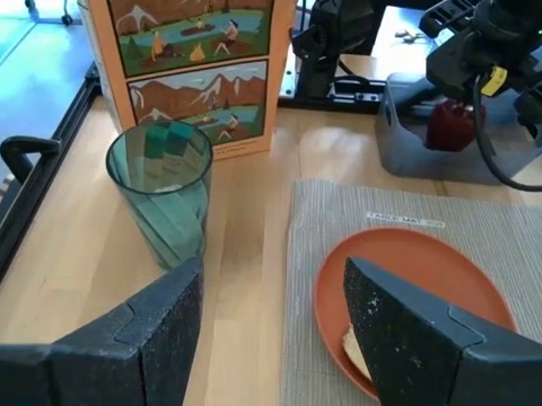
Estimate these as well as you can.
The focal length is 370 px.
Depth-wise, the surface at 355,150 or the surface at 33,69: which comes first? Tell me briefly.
The surface at 355,150, by the look of it.

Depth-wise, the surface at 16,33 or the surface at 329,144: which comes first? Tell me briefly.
The surface at 329,144, by the look of it.

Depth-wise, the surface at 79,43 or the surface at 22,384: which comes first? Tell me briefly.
The surface at 22,384, by the look of it.

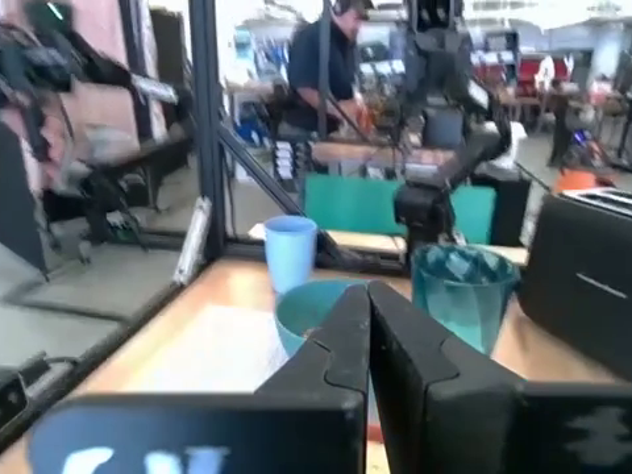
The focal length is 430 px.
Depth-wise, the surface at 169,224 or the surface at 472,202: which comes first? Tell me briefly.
The surface at 169,224, by the look of it.

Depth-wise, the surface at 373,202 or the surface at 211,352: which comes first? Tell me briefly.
The surface at 211,352, by the look of it.

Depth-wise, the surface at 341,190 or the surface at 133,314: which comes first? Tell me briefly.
The surface at 133,314, by the look of it.

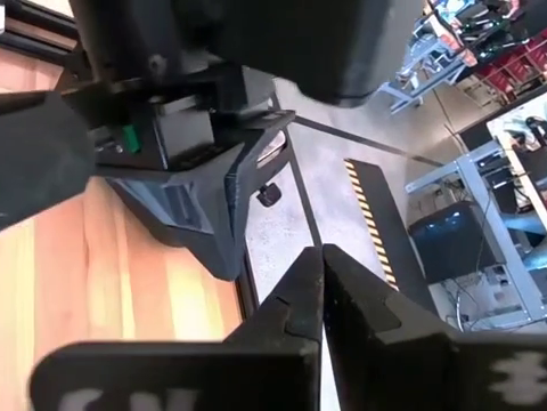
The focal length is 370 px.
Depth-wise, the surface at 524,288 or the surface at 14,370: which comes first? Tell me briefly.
The surface at 14,370, by the look of it.

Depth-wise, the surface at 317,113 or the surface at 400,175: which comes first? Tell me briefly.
The surface at 317,113, by the look of it.

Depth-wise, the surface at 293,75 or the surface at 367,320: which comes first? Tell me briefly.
The surface at 367,320, by the look of it.

